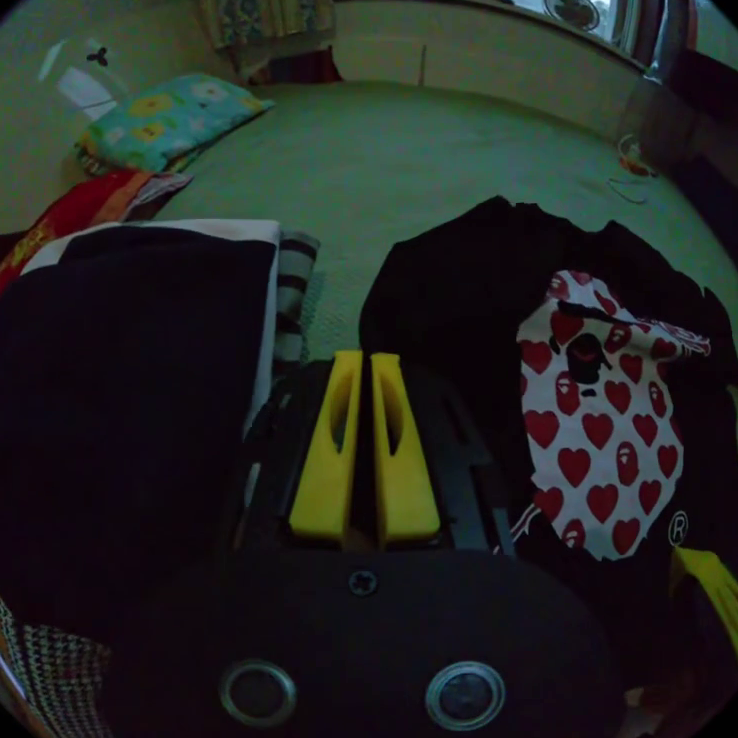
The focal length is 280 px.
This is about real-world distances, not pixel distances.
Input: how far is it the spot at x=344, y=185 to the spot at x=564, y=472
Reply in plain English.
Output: Straight-line distance, the spot at x=344, y=185 to the spot at x=564, y=472: 589 millimeters.
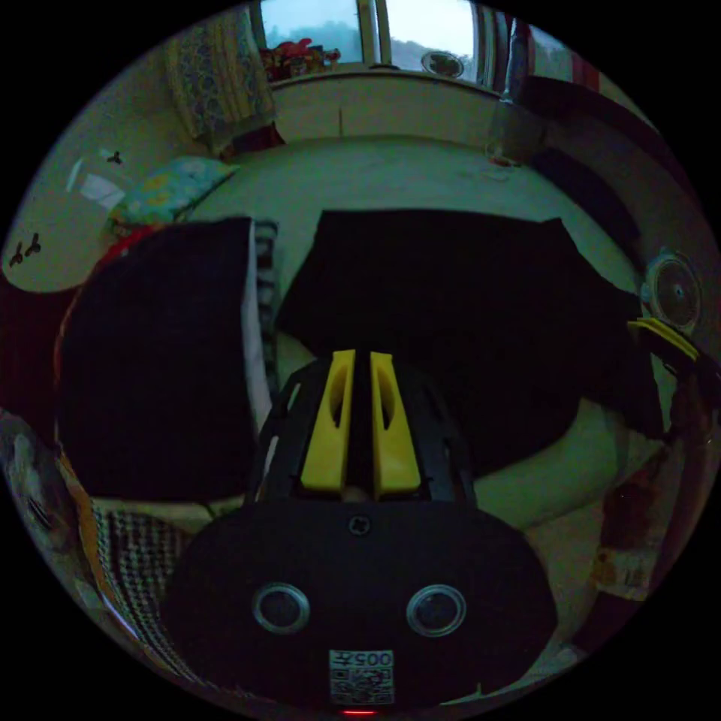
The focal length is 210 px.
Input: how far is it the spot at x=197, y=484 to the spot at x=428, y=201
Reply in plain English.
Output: Straight-line distance, the spot at x=197, y=484 to the spot at x=428, y=201: 746 millimeters.
